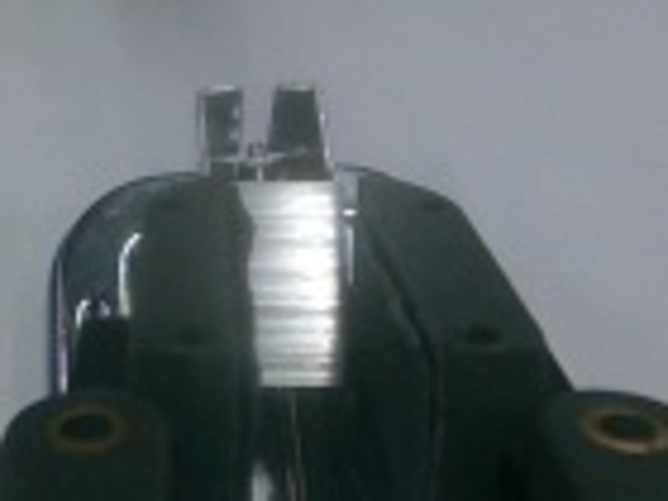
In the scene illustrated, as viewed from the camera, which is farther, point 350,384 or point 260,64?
point 260,64

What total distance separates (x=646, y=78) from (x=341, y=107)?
0.173 ft

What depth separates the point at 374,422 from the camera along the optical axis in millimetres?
85

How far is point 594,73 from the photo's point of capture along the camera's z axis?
0.182 meters

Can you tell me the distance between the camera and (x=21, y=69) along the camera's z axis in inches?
6.73

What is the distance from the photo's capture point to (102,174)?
0.162 meters

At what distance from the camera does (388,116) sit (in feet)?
0.569

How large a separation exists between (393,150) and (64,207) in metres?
0.054

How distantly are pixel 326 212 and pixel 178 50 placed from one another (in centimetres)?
9.1

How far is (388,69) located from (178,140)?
3.8 cm

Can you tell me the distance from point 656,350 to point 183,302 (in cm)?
9.7

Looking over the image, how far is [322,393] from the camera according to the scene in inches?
3.55

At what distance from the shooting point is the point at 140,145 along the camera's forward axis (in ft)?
0.544

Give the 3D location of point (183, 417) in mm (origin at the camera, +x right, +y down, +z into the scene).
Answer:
(-11, 12, 75)

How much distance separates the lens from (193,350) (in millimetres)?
75

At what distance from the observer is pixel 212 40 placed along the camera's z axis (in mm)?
178

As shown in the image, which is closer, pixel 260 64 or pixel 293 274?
pixel 293 274

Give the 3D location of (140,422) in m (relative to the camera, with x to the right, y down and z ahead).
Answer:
(-0.013, 0.011, 0.068)

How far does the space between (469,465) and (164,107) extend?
0.109 metres

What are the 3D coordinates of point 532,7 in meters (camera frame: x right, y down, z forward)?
(0.034, -0.043, 0.188)
